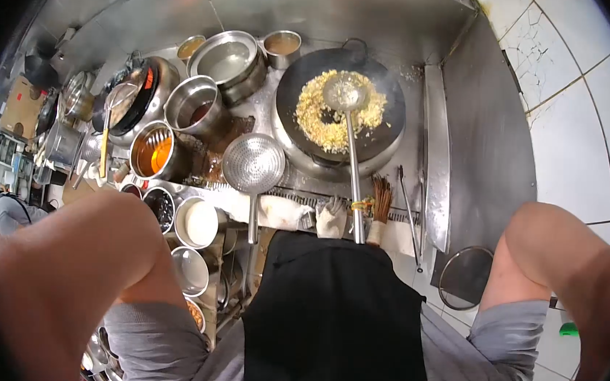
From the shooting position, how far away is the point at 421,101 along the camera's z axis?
2.793ft

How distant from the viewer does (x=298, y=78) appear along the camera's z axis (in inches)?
28.19

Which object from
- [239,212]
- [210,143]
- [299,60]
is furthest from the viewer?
[210,143]

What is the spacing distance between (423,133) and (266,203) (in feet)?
2.295

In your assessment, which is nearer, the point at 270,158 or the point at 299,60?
the point at 299,60

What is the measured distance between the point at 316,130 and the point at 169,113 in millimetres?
566

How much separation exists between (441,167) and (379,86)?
0.396m

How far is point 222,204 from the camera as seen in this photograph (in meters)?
0.793

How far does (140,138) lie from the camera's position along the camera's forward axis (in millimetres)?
692

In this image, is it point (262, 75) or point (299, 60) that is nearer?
point (299, 60)

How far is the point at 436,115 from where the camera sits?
2.615 ft

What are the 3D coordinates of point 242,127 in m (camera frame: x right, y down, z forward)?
(-0.260, -0.263, 0.881)

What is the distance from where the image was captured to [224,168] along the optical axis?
0.791 meters

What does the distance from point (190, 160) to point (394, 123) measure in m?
0.813

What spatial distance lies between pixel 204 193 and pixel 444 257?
3.086ft

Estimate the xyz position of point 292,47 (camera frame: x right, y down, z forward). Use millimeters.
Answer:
(-62, -630, 838)

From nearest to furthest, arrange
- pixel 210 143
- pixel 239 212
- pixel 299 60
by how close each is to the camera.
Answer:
pixel 299 60
pixel 239 212
pixel 210 143

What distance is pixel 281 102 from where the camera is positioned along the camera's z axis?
2.237ft

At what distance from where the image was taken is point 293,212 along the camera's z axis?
757 mm

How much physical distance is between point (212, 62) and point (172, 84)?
0.754 ft

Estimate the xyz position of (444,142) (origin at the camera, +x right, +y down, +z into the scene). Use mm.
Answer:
(565, -199, 763)

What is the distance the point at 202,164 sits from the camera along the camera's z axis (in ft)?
2.800

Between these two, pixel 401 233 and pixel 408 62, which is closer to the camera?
pixel 401 233
